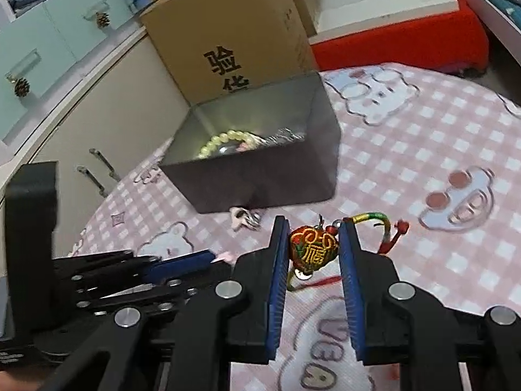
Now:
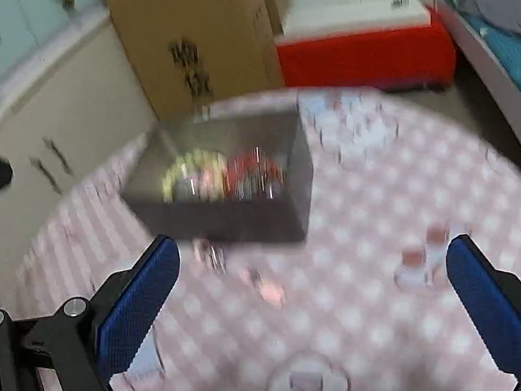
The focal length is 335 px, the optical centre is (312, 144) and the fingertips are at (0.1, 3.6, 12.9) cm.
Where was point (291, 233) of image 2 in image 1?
[321, 192]
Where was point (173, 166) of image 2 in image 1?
[209, 143]
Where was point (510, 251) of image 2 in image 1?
out of view
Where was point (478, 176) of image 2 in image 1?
[498, 123]
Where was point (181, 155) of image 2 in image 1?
[216, 134]
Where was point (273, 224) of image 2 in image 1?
[303, 183]
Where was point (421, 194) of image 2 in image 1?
[443, 144]
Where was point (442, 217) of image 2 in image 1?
[464, 163]
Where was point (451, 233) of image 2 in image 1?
[472, 176]
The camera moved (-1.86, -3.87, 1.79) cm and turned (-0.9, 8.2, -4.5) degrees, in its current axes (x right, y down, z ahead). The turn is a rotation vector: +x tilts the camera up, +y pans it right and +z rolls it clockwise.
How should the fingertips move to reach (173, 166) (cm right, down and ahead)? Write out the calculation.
Same point in image 1: (209, 143)
Lens distortion: small
Without the rotation = (209, 143) rotated by (0.9, -8.2, 4.5) degrees = (154, 127)
Parallax in y = 127 - 166 = -39 px
Pixels from centre = 127 - 144 = -17 px
Depth = (focal length * move down - pixels from centre * move ahead) / parallax = (335 * (-3.87) - (-17) * 1.79) / (-39) = (-1296.45 - (-30.43)) / (-39) = -1266.02 / (-39) = 32.5 cm
Right of the camera ~ -14.4 cm
Down from the camera ~ 2.3 cm
From the fingertips = (right, down, depth) - fingertips = (-14.4, 2.3, 32.5) - (0.1, 3.6, 12.9) = (-14.5, -1.3, 19.6) cm
Is that point where the fingertips would close? no
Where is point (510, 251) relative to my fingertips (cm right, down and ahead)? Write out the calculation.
Same point in image 1: out of view, so can't triangulate
Estimated depth ~ 20.9 cm
Right of the camera ~ 14.9 cm
Down from the camera ~ 8.0 cm
From the fingertips = (right, down, depth) - fingertips = (14.9, 8.0, 20.9) - (0.1, 3.6, 12.9) = (14.8, 4.4, 8.0) cm
Is that point where the fingertips would close? no
